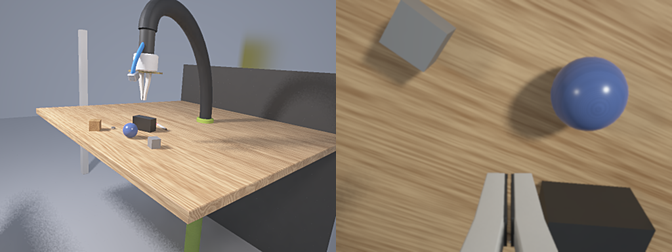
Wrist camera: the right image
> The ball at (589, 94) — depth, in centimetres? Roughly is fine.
18 cm
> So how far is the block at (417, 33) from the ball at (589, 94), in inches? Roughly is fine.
5 in
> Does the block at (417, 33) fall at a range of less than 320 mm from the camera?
yes
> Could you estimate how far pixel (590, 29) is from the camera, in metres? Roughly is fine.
0.21 m
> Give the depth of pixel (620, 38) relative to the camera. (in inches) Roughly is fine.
8 in
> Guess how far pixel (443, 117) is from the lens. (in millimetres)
247 mm
